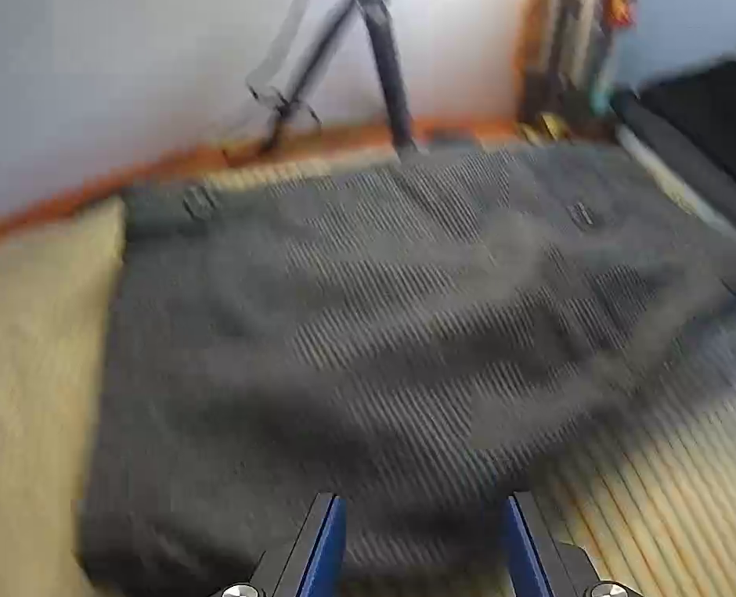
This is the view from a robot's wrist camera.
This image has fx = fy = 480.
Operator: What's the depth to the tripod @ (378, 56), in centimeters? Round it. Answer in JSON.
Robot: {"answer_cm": 34}
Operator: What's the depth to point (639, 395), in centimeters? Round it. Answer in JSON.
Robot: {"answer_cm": 19}
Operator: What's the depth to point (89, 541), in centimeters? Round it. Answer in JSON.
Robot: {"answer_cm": 13}
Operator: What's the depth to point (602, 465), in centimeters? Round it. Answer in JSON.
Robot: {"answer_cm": 19}
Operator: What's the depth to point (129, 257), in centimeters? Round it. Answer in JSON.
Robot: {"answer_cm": 26}
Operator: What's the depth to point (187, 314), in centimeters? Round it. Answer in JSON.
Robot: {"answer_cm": 24}
